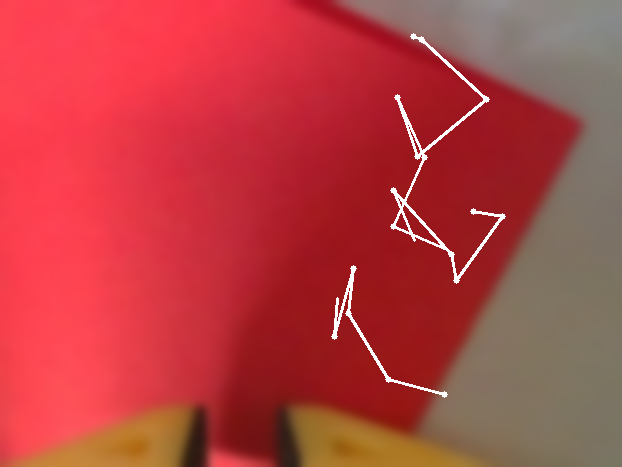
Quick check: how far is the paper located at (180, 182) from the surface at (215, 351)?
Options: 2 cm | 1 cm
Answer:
2 cm
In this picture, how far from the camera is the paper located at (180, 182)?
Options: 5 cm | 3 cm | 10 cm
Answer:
10 cm
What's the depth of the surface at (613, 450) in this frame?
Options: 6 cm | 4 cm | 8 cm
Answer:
8 cm
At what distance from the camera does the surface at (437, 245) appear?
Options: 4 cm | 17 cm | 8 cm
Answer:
8 cm
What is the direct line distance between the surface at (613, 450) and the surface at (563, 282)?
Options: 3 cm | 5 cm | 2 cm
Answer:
2 cm
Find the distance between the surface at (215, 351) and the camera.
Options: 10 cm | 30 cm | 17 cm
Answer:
10 cm
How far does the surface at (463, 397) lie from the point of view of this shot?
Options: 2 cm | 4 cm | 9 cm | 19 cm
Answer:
9 cm
